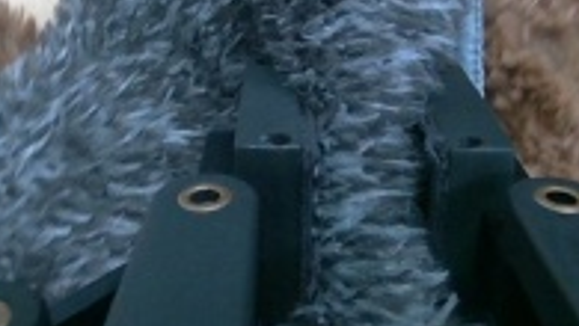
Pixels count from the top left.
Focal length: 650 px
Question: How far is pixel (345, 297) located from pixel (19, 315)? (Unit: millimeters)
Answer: Somewhere around 40 millimeters.

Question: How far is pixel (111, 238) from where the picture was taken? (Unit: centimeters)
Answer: Estimated at 10.3 centimeters.

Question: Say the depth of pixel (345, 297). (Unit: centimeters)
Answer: Estimated at 8.4 centimeters.

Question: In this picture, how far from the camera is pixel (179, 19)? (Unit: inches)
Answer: Around 4.2 inches.

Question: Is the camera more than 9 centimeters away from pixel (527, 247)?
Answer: nope

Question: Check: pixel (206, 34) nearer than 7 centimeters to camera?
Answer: nope

